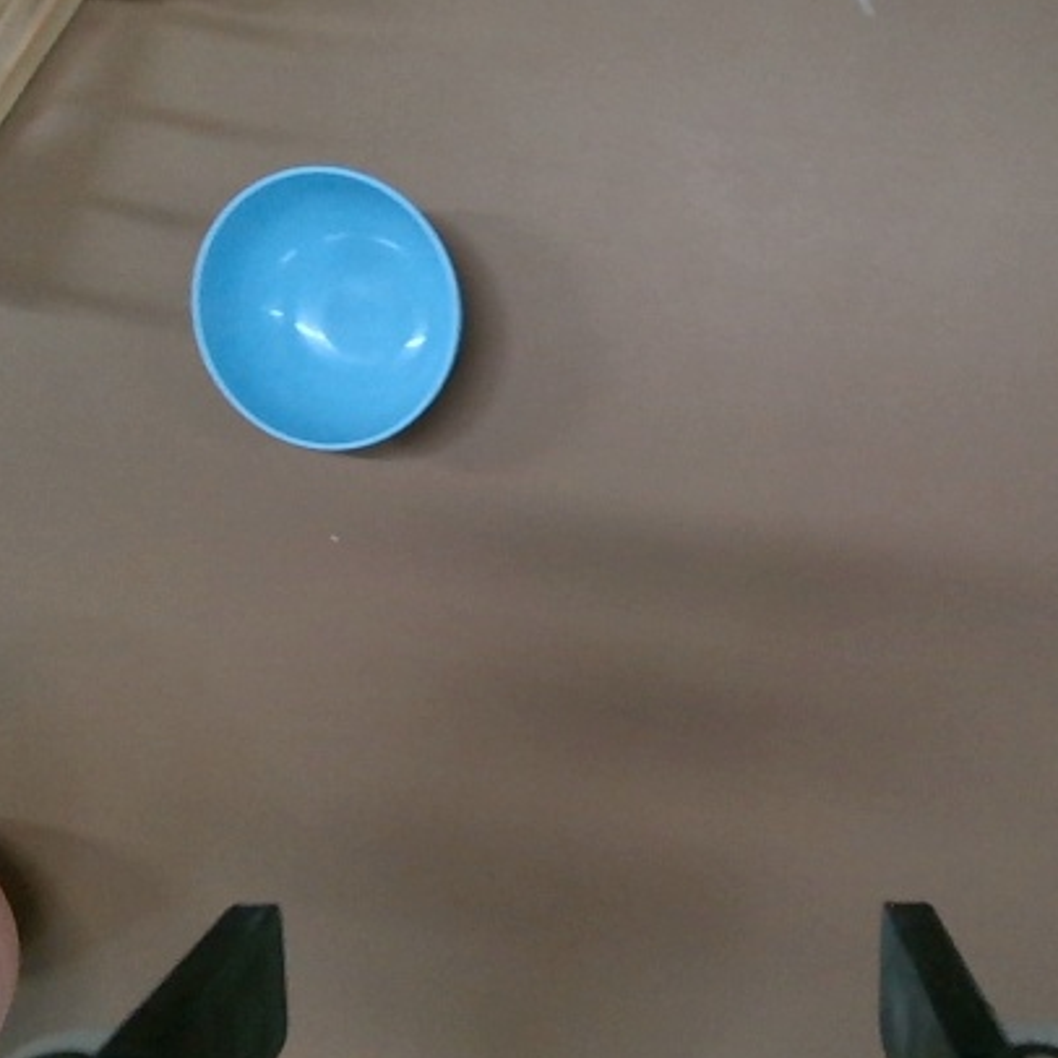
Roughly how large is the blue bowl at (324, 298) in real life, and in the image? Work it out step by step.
True span ≈ 13.6 cm
Edges: (325, 168), (325, 449)
Apparent span = 449 - 168 = 281 px
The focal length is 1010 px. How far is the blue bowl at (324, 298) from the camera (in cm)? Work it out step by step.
Depth = focal length × true span / apparent span = 1010 × 13.6 / 281 = 48.9 cm
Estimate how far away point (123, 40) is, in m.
0.524
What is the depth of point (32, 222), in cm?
54.8
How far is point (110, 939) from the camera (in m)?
0.631
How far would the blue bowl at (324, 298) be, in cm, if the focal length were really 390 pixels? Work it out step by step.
Depth = focal length × true span / apparent span = 390 × 13.6 / 281 = 18.9 cm
